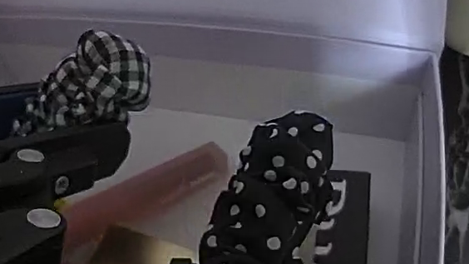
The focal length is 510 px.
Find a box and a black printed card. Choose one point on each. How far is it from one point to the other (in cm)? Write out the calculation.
Box: pixel (426, 170), depth ≈ 17.1 cm
Black printed card: pixel (343, 237), depth ≈ 17.4 cm
Offset in the image plane ≈ 3.7 cm
Depth offset = 17.4 − 17.1 = 0.3 cm
Straight-line distance = √(offset in the image plane² + depth offset²) = √(3.7² + 0.3²) = 3.7 cm
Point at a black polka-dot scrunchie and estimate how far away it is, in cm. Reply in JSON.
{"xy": [259, 228], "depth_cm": 11.7}
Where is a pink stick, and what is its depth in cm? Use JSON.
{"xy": [155, 191], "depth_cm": 20.6}
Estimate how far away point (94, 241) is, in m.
0.190
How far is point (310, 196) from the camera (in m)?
0.124
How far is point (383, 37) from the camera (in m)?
0.190
